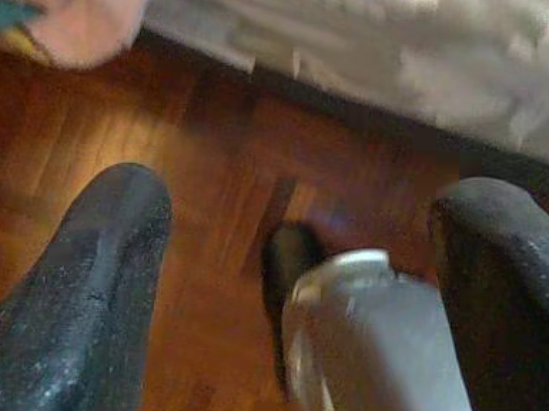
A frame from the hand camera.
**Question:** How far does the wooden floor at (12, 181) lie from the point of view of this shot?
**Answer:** The wooden floor at (12, 181) sits about 650 mm away.

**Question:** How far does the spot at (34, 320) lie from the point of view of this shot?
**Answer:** The spot at (34, 320) sits about 61 mm away.

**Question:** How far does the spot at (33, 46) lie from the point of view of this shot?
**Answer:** The spot at (33, 46) sits about 367 mm away.

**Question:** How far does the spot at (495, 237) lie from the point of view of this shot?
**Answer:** The spot at (495, 237) sits about 81 mm away.

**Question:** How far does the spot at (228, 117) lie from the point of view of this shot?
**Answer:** The spot at (228, 117) sits about 654 mm away.

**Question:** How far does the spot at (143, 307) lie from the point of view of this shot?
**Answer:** The spot at (143, 307) sits about 84 mm away.

